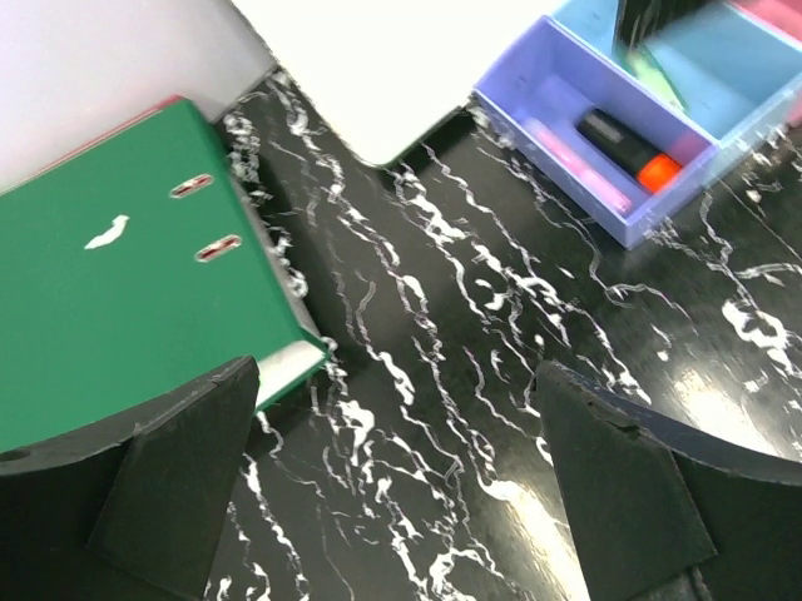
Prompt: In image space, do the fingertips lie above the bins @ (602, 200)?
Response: No.

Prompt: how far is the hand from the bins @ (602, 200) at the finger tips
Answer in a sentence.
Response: That's about 24.8 centimeters.

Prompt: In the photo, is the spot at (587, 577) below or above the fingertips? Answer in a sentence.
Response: In the photo, the spot at (587, 577) is below the fingertips.

